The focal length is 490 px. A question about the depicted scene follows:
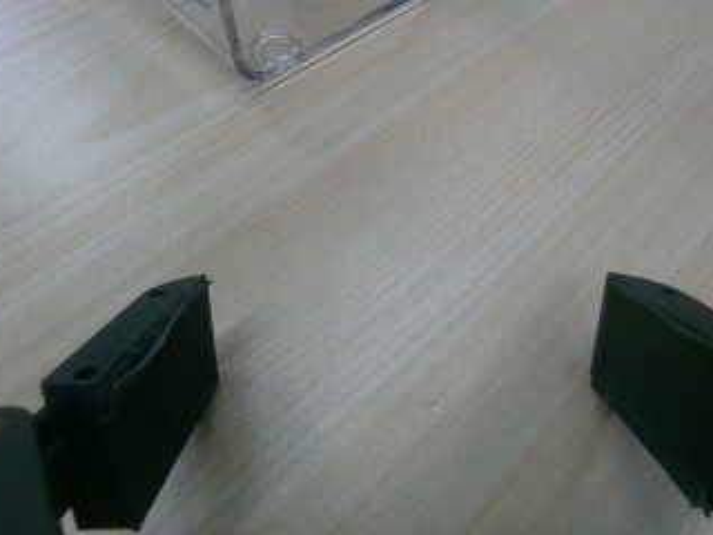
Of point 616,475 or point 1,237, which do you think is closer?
point 616,475

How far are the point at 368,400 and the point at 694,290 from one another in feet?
0.270

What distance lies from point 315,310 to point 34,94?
11.4cm

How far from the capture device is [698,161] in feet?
0.436

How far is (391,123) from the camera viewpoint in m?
0.141

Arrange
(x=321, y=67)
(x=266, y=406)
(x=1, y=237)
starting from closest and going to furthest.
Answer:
(x=266, y=406), (x=1, y=237), (x=321, y=67)

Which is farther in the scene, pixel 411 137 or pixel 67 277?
pixel 411 137

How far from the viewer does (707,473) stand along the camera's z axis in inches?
2.61

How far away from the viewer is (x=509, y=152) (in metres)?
0.135

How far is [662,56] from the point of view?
0.155 m

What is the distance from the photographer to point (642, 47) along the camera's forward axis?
157mm

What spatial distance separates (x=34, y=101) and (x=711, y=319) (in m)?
0.178

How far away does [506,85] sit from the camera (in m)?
0.148

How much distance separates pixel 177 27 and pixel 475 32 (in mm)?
100

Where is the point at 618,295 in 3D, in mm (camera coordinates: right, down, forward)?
(46, 5, 83)

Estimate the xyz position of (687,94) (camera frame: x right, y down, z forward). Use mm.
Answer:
(102, -53, 146)

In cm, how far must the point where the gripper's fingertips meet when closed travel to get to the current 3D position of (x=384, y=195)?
3.1

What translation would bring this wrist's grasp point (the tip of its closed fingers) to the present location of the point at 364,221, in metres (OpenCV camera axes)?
(-0.010, -0.019, 0.011)

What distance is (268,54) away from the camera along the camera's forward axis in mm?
154

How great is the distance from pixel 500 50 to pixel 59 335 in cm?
15.0

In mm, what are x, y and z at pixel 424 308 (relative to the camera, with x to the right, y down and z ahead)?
(16, 10, 112)

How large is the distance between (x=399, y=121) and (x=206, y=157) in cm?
5.6

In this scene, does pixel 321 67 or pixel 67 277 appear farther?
pixel 321 67

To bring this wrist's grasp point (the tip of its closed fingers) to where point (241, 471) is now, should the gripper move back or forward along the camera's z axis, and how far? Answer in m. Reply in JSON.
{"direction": "back", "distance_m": 0.018}

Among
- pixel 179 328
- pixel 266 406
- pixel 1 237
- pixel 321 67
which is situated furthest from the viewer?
pixel 321 67

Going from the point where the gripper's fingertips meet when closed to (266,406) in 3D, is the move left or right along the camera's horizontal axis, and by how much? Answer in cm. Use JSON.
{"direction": "left", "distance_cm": 3.1}

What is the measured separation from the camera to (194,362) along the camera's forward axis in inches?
3.18
